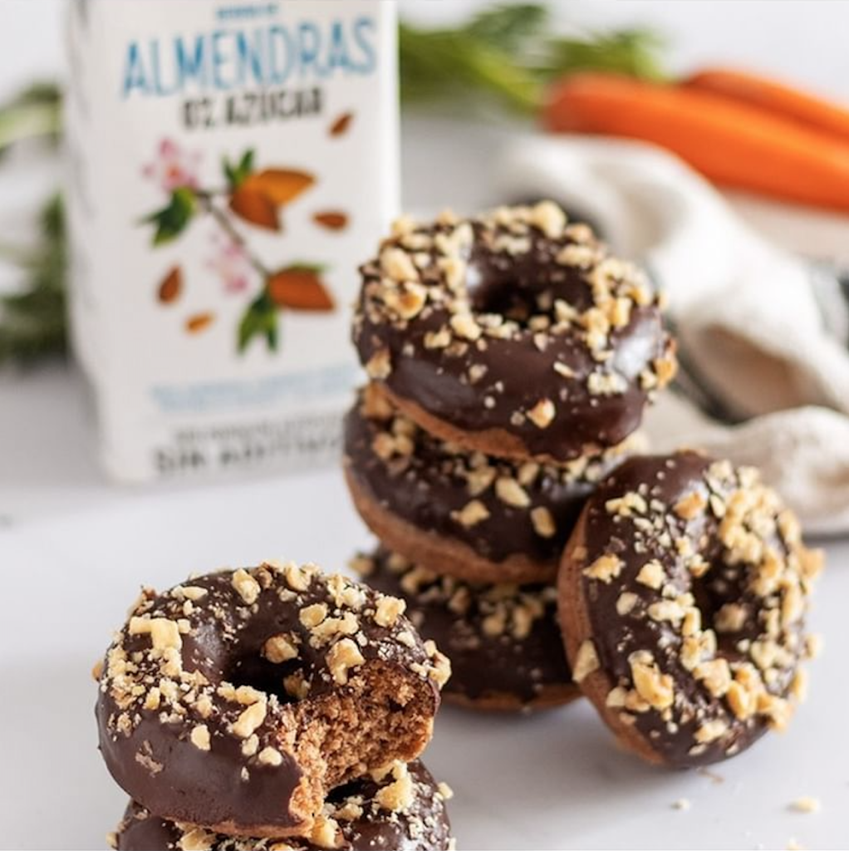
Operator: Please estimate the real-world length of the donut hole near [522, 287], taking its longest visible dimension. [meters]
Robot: 0.029 meters.
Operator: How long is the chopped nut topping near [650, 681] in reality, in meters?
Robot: 0.014 meters.
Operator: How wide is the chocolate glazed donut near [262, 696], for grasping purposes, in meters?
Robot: 0.071 meters.
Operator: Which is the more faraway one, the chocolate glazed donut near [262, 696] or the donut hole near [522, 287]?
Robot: The donut hole.
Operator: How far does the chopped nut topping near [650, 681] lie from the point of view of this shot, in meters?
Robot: 0.565 meters.
